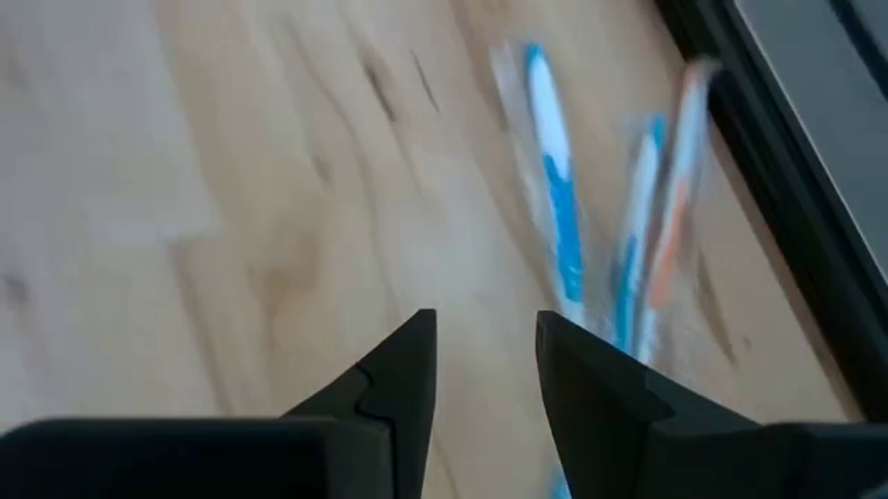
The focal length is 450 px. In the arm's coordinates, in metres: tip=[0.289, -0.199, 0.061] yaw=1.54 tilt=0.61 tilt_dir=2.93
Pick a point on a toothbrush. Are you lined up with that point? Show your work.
Toothbrush: at (550, 129)
Spot straight below the gripper: (446, 341)
Error right in the image ≈ 0.045 m
Error up in the image ≈ 0.092 m
Image right, in the arm's axes = (cos(yaw), sin(yaw)) = (cos(1.54), sin(1.54)) = (0.031, 1.000)
Image up, in the arm's axes = (-sin(yaw), cos(yaw)) = (-1.000, 0.031)
Move = error right × image right + error up × image up = 0.045 × (0.031, 1.000) + 0.092 × (-1.000, 0.031) = (-0.091, 0.048) m
Target = tip + move = (0.289, -0.199) + (-0.091, 0.048) = (0.198, -0.151) m
Length of the move = √((-0.091)² + 0.048²) = 0.103 m
Lined up (within 0.02 m)? 0.103 ≥ 0.02, so no
